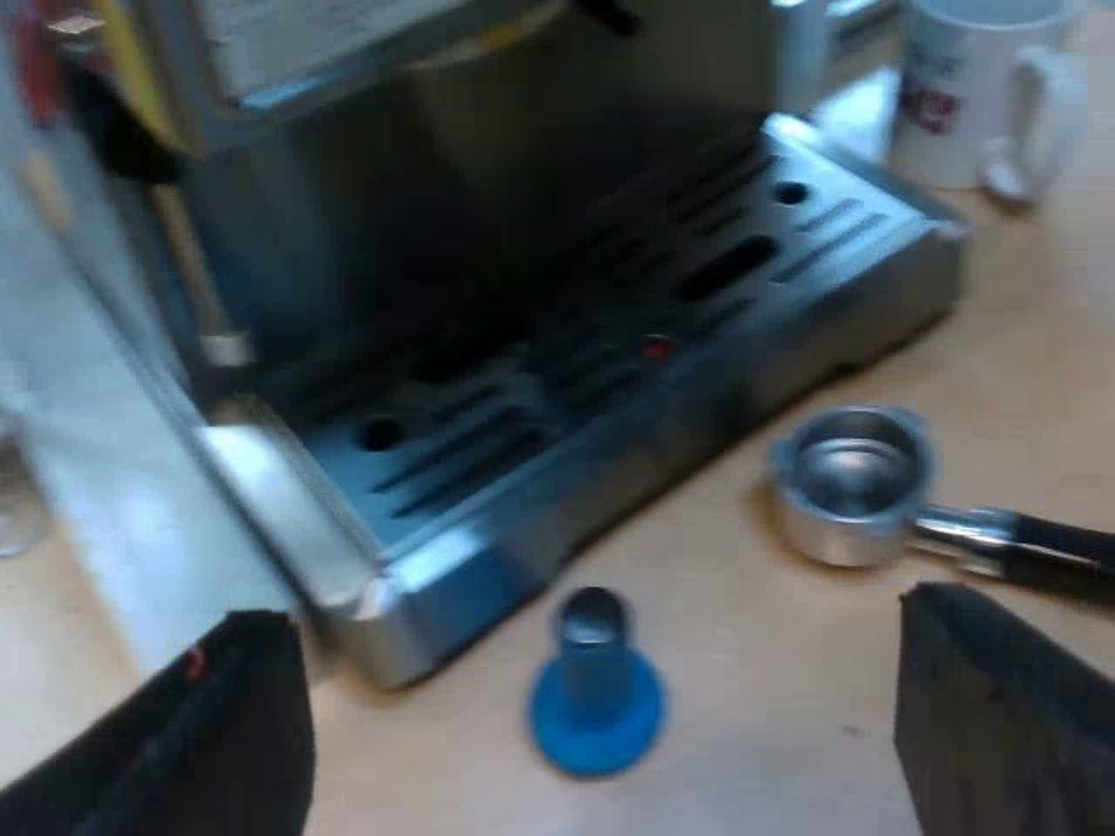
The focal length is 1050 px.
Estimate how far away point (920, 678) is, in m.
0.111
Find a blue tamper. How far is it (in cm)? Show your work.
Position in the image: (596, 687)
Opposite edges: (544, 666), (664, 709)
Size in pixels = √((664 - 544)² + (709 - 666)²) = 127 px
Actual size ≈ 4.6 cm
Distance = focal length · actual size / size in pixels = 1050 · 4.6 / 127 = 38.0 cm
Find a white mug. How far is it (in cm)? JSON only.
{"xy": [976, 87], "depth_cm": 52.9}
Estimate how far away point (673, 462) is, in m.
0.432
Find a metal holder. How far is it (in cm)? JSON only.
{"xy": [854, 486], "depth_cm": 42.7}
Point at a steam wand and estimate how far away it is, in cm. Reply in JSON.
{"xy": [192, 277], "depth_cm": 38.8}
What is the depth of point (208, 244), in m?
0.385
